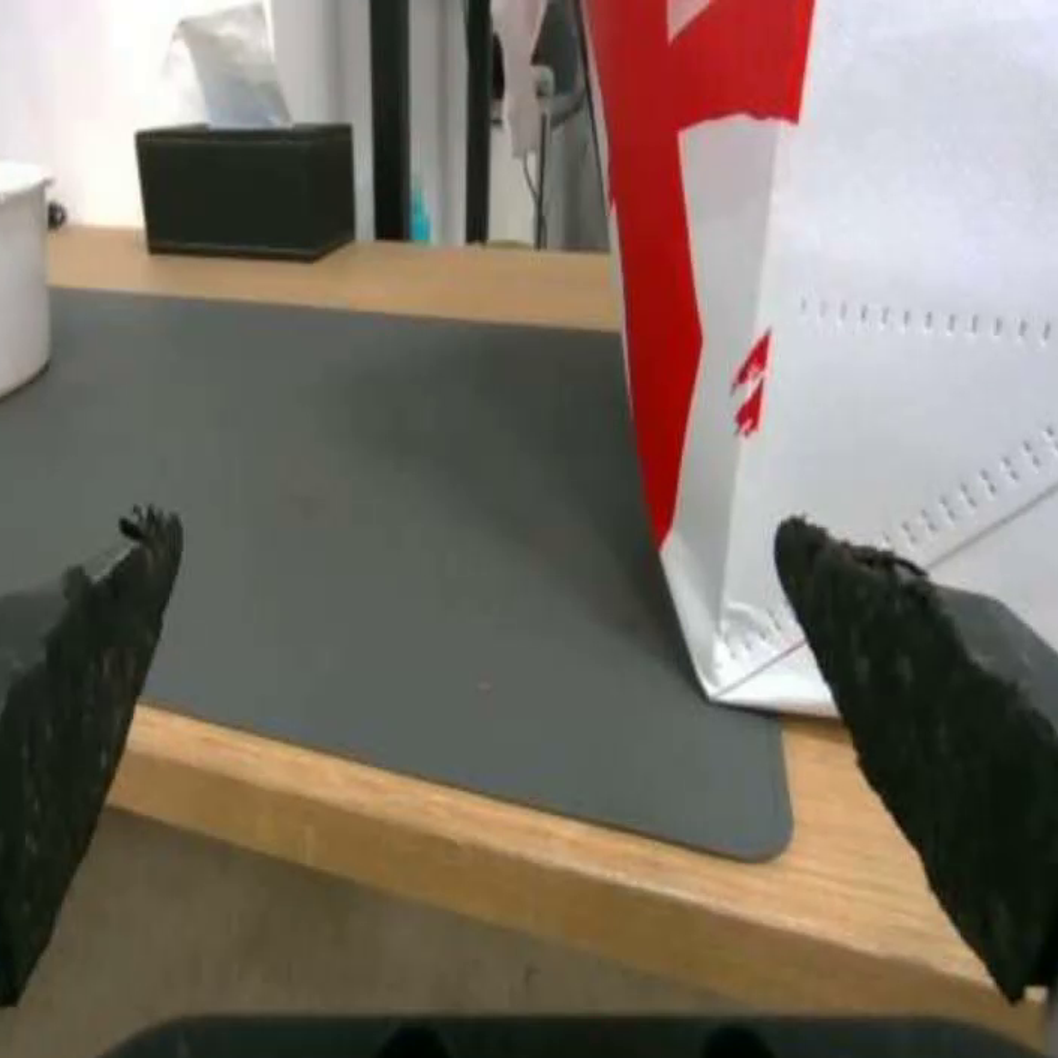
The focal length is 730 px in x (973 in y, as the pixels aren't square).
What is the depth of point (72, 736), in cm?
9.1
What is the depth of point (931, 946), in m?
0.176
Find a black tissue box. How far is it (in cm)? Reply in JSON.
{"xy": [268, 192], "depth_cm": 74.6}
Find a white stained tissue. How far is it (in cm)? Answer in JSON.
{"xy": [224, 42], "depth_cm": 73.8}
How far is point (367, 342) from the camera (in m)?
0.538
